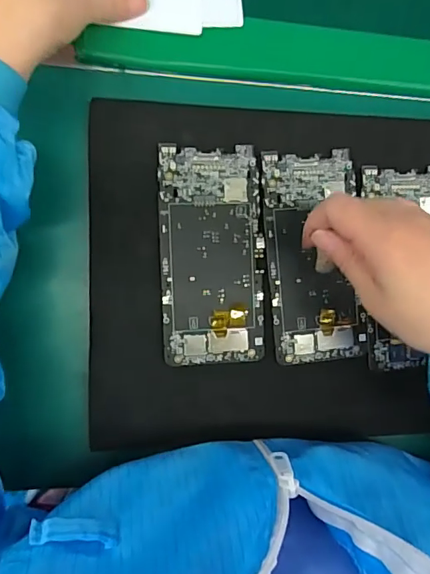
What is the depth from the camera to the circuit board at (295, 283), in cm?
35.5
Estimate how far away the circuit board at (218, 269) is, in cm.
34.1
